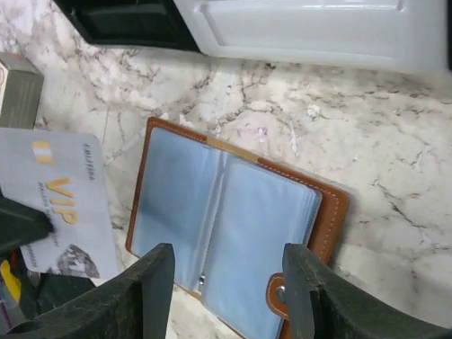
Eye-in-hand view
**Question:** Suppose the pale credit card near (47, 163) gets carried past the wallet to its far side. Would it go left or right across the image?
**Answer:** right

**Question:** Tallying items from right to left across the image, does the wallet get tallied before the pale credit card near (47, 163)?
**Answer:** yes

